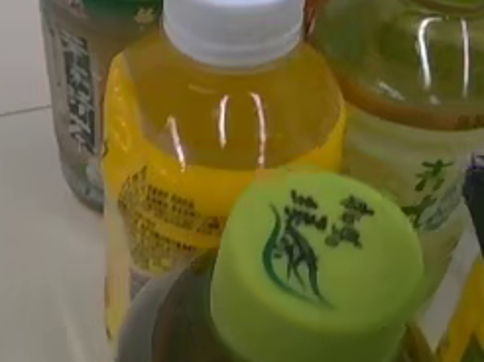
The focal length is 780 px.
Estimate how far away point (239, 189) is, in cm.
16.9
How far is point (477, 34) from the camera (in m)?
0.186
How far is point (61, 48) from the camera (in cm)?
25.3
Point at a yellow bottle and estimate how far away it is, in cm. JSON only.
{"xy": [219, 97], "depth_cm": 16.8}
